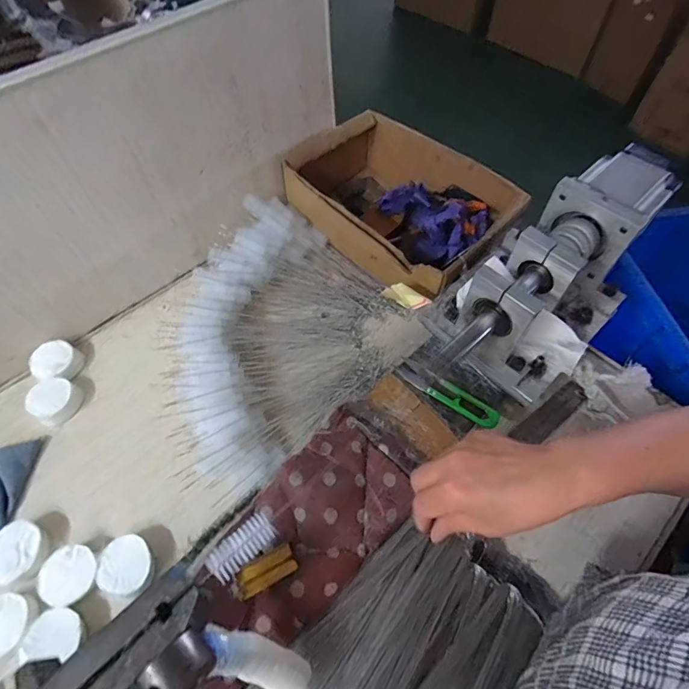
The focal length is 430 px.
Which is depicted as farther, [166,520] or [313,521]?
[166,520]

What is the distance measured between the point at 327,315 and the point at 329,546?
0.28 meters

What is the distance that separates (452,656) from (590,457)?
200mm

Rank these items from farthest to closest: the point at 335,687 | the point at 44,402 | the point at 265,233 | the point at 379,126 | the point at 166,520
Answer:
the point at 379,126 → the point at 265,233 → the point at 44,402 → the point at 166,520 → the point at 335,687

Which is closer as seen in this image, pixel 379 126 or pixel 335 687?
pixel 335 687

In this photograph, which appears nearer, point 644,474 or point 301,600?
point 644,474

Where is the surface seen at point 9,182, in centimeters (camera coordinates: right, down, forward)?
(-30.7, -14.8, 39.0)

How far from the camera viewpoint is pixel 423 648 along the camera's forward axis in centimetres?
34.8

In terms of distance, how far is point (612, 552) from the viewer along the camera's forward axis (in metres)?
0.41

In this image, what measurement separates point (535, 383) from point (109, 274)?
495 mm

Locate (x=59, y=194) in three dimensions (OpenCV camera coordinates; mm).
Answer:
(-283, -149, 422)

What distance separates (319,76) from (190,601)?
0.59 meters

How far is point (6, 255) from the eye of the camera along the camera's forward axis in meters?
0.42

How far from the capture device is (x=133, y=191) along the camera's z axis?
47.1 cm

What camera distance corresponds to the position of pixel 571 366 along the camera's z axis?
1.384 ft

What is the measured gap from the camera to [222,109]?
490 millimetres

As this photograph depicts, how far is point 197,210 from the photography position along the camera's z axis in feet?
1.77

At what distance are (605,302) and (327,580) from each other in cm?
39.6

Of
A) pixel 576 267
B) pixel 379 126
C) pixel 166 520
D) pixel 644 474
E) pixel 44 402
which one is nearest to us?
pixel 644 474

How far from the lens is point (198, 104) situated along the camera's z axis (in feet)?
1.53

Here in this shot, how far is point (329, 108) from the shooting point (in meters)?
0.60

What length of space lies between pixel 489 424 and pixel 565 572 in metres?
0.15

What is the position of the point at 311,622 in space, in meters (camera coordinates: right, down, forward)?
(-0.027, 0.223, 0.341)
